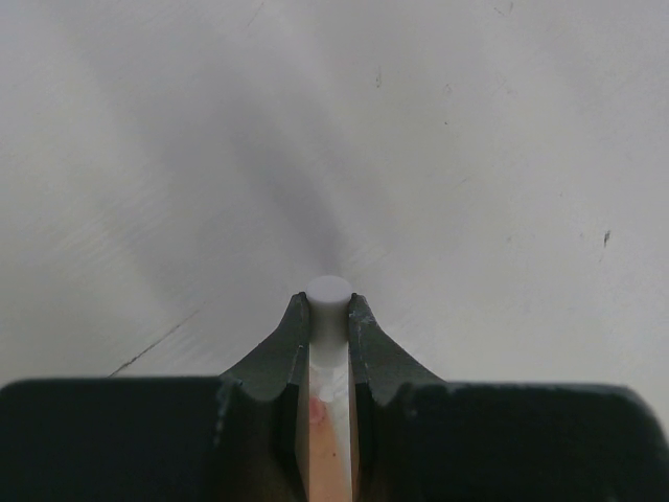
The z-distance from the camera to the spot at pixel (37,253) is 15.8 cm.
In this image, the depth of the spot at pixel (387,273) is roughly 17.5 cm.
Between the spot at pixel (286,469) and the spot at pixel (305,246), the one that comes first in depth is the spot at pixel (286,469).
Judging by eye, the spot at pixel (615,117) is 18.2 cm from the camera.
